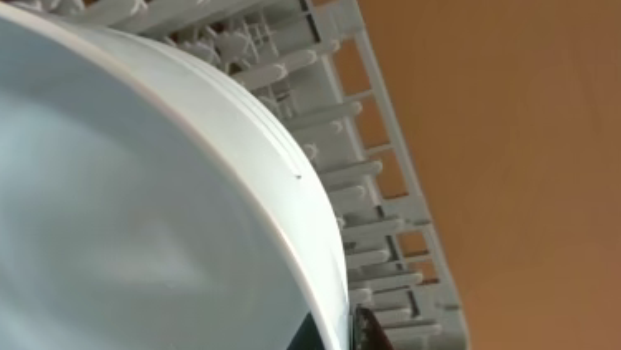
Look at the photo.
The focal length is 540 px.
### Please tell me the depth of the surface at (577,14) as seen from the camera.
approx. 45.3 cm

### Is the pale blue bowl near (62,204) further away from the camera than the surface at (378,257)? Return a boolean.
false

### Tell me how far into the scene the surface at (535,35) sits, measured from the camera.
approx. 47.1 cm

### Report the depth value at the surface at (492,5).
approx. 47.7 cm

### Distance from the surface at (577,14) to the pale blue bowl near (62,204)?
approx. 46.0 cm

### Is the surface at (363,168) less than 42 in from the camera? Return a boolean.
true

